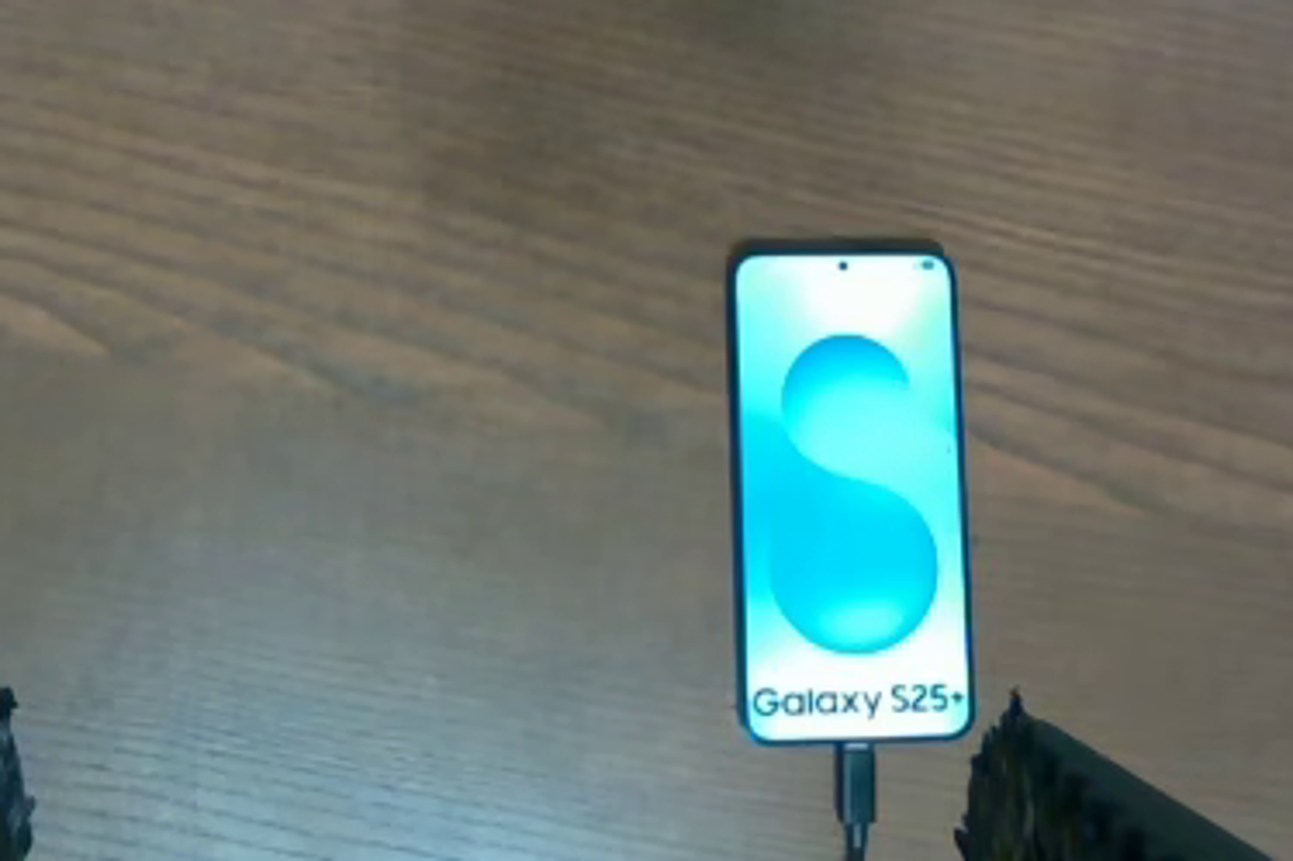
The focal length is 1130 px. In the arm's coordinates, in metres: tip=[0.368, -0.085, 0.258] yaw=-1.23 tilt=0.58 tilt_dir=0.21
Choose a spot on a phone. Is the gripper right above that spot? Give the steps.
Phone: at (852, 506)
Going straight down, the gripper lands at: (435, 587)
Error right in the image ≈ 0.132 m
Error up in the image ≈ 0.026 m
Image right, in the arm's axes = (cos(yaw), sin(yaw)) = (cos(-1.23), sin(-1.23)) = (0.334, -0.942)
Image up, in the arm's axes = (-sin(yaw), cos(yaw)) = (0.942, 0.334)
Move = error right × image right + error up × image up = 0.132 × (0.334, -0.942) + 0.026 × (0.942, 0.334) = (0.069, -0.116) m
New position = tip + move = (0.368, -0.085) + (0.069, -0.116) = (0.437, -0.201) m
Length of the move = √(0.069² + (-0.116)²) = 0.135 m
Lined up (within 0.02 m)? 0.135 ≥ 0.02, so no
